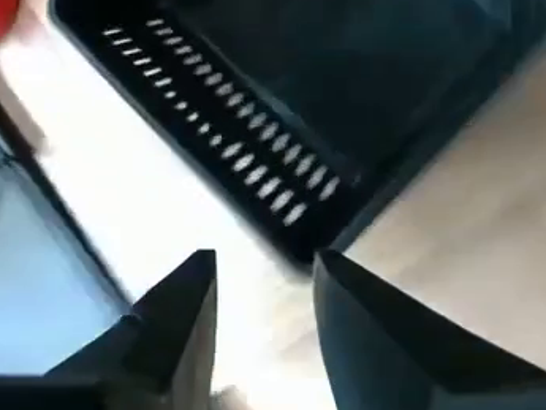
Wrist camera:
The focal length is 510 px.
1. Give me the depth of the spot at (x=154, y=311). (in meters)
Roughly 0.075 meters.
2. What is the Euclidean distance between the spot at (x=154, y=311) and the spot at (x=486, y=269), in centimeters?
They're about 21.4 centimeters apart.
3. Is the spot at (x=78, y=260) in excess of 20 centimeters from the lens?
Yes.
